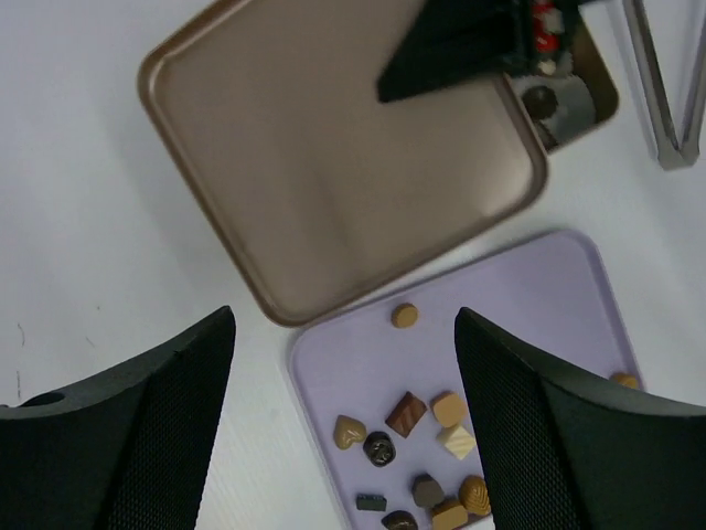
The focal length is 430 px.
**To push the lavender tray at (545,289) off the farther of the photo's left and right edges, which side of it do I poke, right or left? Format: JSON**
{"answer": "right"}

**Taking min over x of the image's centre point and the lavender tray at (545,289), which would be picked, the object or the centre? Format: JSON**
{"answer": "the centre"}

